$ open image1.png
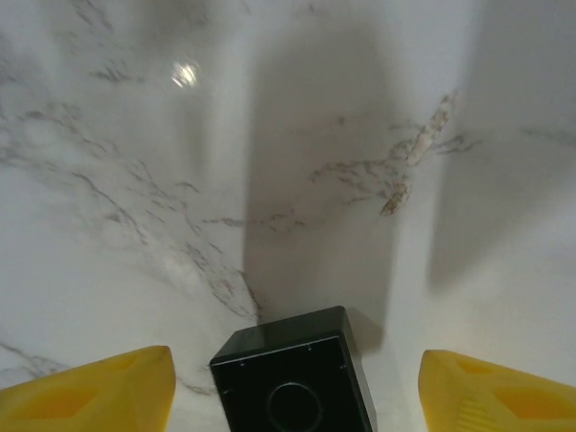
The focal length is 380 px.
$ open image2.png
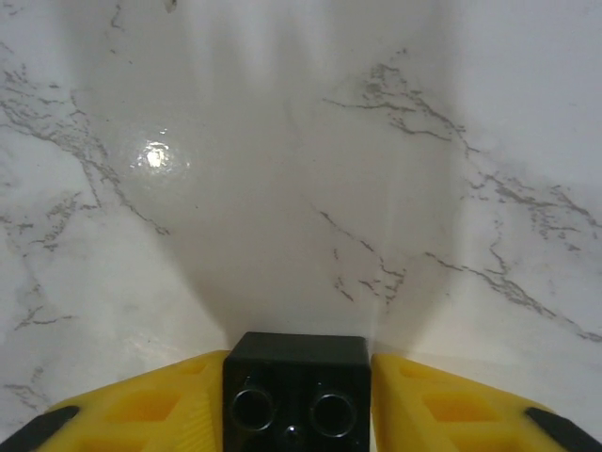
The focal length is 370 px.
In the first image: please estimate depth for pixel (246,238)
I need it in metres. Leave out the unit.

0.107

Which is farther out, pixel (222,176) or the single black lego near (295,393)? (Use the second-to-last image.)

pixel (222,176)

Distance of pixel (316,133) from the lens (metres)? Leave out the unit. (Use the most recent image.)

0.094

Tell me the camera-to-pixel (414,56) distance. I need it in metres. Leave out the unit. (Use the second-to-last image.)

0.096

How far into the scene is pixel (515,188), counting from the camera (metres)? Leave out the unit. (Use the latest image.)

0.089

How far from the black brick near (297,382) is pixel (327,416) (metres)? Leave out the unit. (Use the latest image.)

0.010

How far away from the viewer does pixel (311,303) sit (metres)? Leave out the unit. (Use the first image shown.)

0.105

